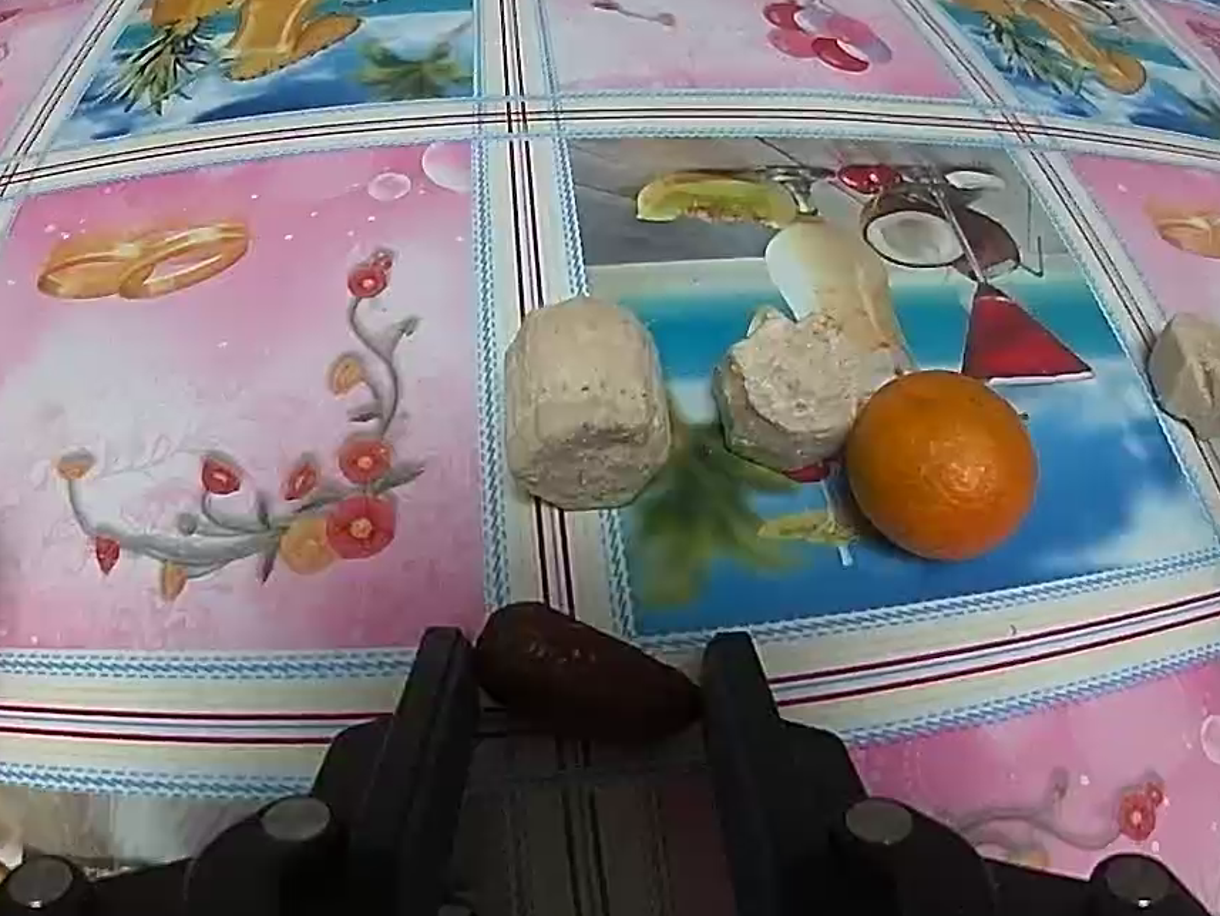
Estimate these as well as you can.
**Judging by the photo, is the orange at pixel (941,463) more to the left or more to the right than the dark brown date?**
Right

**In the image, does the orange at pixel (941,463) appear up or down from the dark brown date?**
Up

